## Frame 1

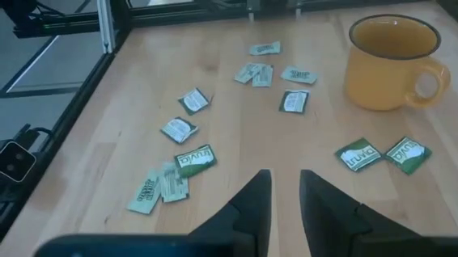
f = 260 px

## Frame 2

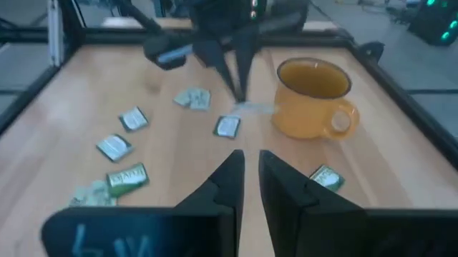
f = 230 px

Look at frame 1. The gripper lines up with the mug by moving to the right.
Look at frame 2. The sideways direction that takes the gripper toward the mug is right.
